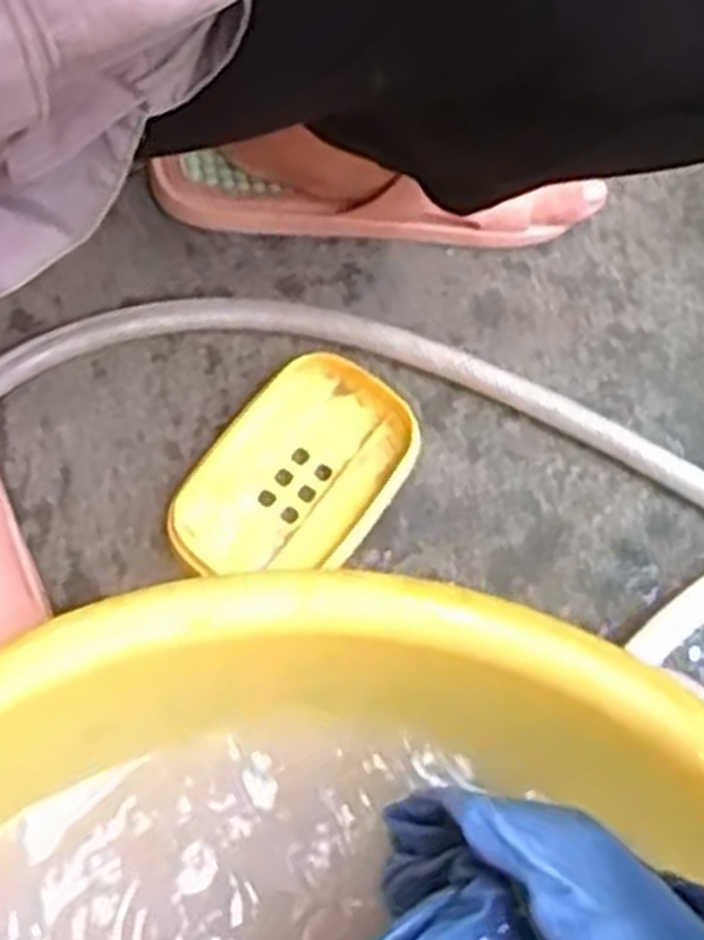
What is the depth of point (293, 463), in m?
0.59
